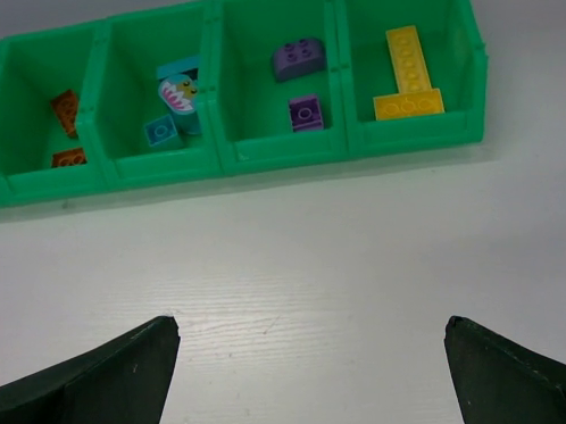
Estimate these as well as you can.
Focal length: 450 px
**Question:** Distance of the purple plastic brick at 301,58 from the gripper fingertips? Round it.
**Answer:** Approximately 0.40 m.

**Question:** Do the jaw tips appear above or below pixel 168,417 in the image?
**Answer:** Above.

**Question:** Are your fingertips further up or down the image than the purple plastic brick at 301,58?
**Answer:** Down.

